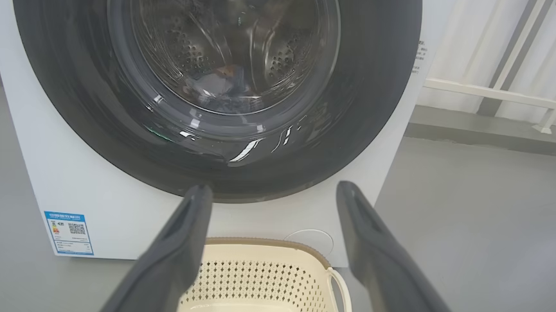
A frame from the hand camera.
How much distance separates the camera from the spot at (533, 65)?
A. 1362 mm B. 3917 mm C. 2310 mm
A
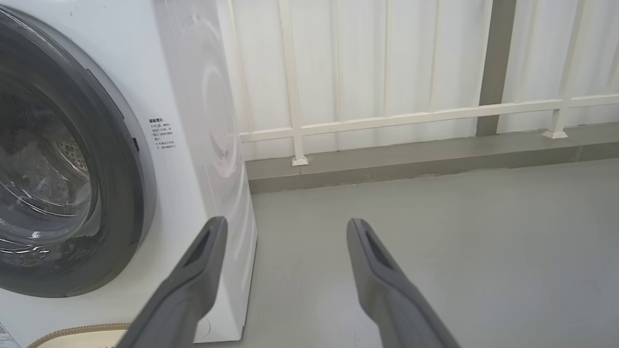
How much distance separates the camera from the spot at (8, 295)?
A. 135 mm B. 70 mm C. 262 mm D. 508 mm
D
